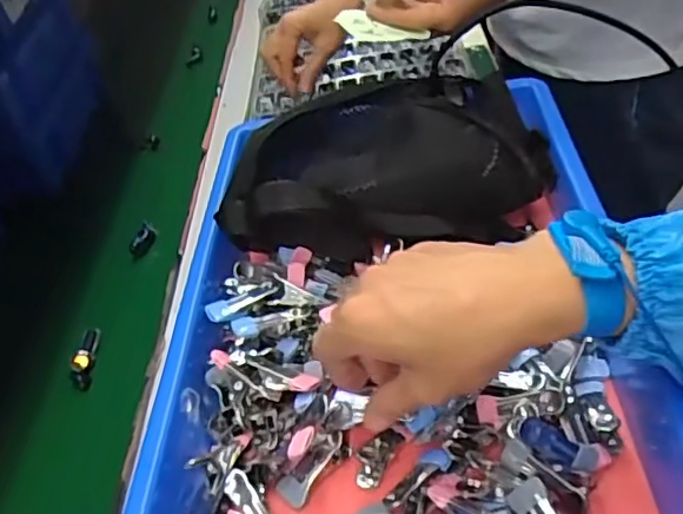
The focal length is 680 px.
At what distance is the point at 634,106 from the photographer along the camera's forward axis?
25.65 inches

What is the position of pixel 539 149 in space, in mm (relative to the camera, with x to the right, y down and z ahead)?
(156, -85, 534)

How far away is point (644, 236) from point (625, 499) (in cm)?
15.8

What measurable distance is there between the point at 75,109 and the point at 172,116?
127mm

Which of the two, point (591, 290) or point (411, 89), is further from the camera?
point (411, 89)

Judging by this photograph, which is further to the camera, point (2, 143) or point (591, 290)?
point (2, 143)

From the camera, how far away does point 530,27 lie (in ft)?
2.21

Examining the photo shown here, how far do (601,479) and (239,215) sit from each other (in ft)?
0.94

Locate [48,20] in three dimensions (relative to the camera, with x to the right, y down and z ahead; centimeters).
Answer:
(-33.2, -26.8, 77.0)

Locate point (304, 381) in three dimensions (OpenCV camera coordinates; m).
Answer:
(-0.023, 0.077, 0.424)

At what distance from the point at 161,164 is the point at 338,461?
0.49 m

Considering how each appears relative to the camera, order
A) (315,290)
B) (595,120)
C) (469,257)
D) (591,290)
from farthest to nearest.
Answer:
(595,120)
(315,290)
(469,257)
(591,290)

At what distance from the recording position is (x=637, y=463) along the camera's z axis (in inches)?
15.06

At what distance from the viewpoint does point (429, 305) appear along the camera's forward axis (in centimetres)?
31.7

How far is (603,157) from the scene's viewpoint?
69.8 centimetres

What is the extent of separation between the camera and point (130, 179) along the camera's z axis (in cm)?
77.5

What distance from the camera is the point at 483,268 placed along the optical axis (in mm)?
320

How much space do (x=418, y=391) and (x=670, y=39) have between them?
47.8cm

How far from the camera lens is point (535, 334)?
0.31 metres

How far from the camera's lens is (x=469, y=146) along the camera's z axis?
20.43 inches

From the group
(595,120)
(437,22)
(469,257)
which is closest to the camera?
(469,257)

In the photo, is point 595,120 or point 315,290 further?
point 595,120

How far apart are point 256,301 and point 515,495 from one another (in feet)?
0.69
